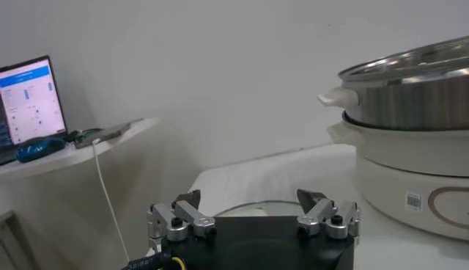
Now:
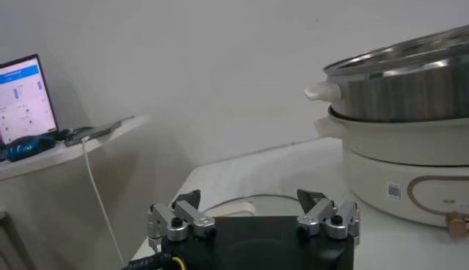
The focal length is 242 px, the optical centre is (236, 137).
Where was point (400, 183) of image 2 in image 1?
[420, 194]
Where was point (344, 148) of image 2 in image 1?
[358, 155]
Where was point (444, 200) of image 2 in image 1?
[467, 213]
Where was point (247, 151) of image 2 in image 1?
[255, 155]
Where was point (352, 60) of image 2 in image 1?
[367, 65]
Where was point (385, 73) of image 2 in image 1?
[404, 80]
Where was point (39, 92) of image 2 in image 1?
[49, 93]
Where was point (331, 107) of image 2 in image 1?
[345, 113]
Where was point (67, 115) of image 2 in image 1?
[75, 115]
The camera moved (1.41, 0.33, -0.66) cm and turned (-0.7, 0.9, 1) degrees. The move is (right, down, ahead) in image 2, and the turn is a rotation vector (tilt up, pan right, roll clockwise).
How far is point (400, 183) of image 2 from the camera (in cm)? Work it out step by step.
Same point in image 1: (420, 194)
Lens distortion: small
With the camera's turn undone = (420, 194) rotated by (0.7, -0.9, -1) degrees = (415, 187)
Disparity in x = 415 − 400 = 15 px
Pixels from centre = 415 − 236 = 179 px
Depth = (focal length × move right − pixels from centre × move ahead) ÷ disparity = (242 × 1.41 − 179 × (-0.66)) ÷ 15 = (341.22 − (-118.14)) ÷ 15 = 459.36 ÷ 15 = 30.6 cm
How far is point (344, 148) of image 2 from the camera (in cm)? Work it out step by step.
Same point in image 1: (358, 155)
Lens distortion: small
With the camera's turn undone = (358, 155) rotated by (0.7, -0.9, -1) degrees = (353, 150)
Disparity in x = 353 − 344 = 9 px, too small to triangulate
Depth by eye ≈ 39.0 cm
